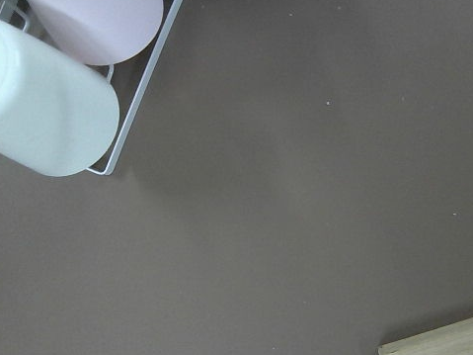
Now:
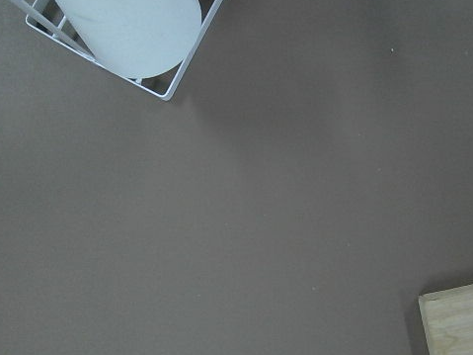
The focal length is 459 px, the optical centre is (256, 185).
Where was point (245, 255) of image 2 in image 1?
[202, 322]
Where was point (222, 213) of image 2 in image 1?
[175, 282]
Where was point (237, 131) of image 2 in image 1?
[182, 198]
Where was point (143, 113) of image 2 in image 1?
[87, 189]
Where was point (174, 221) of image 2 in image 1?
[128, 294]
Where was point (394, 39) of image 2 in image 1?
[329, 91]
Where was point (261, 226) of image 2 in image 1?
[215, 292]
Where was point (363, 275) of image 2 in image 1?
[322, 331]
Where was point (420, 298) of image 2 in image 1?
[379, 349]
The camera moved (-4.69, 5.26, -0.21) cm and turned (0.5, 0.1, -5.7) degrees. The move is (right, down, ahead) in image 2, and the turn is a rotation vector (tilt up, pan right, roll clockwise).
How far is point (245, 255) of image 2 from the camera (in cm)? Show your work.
In image 1: (202, 322)
Lens distortion: small
Corrected for the turn = (202, 322) rotated by (-0.5, -0.1, 5.7) degrees = (187, 320)
Parallax in y = 320 - 255 = 65 px
Pixels from centre = 320 - 185 = 135 px
Depth = (focal length · move down - pixels from centre · move ahead) / parallax = (459 · 5.26 - 135 · (-0.21)) / 65 = (2414.34 - (-28.35)) / 65 = 2442.69 / 65 = 37.6 cm
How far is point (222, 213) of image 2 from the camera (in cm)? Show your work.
In image 1: (175, 282)
Lens distortion: small
Corrected for the turn = (175, 282) rotated by (-0.5, -0.1, 5.7) degrees = (165, 278)
Parallax in y = 278 - 213 = 65 px
Pixels from centre = 278 - 185 = 93 px
Depth = (focal length · move down - pixels from centre · move ahead) / parallax = (459 · 5.26 - 93 · (-0.21)) / 65 = (2414.34 - (-19.53)) / 65 = 2433.87 / 65 = 37.4 cm
